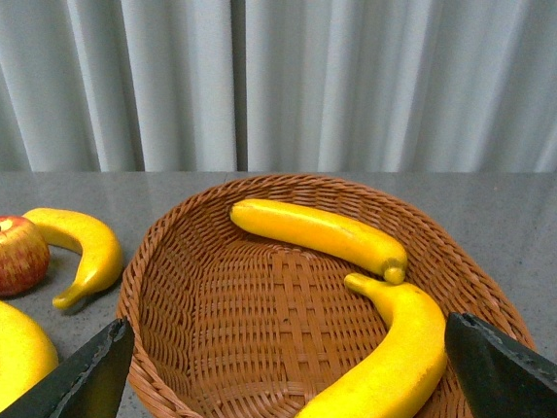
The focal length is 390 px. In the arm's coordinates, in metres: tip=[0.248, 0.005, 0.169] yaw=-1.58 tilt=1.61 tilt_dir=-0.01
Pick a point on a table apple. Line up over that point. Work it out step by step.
Table apple: pixel (4, 254)
Spot straight below the gripper: below the picture
Error right in the picture: about -0.225 m
Error up in the picture: about 0.214 m
Picture right, in the arm's axes = (cos(yaw), sin(yaw)) = (cos(-1.58), sin(-1.58)) = (-0.009, -1.000)
Picture up, in the arm's axes = (-sin(yaw), cos(yaw)) = (1.000, -0.009)
Move = error right * picture right + error up * picture up = -0.225 * (-0.009, -1.000) + 0.214 * (1.000, -0.009) = (0.216, 0.223) m
New position = tip + move = (0.248, 0.005) + (0.216, 0.223) = (0.464, 0.228) m
Distance to move = sqrt(0.216^2 + 0.223^2) = 0.310 m
Lined up before the move (within 0.02 m)? 0.310 >= 0.02, so no
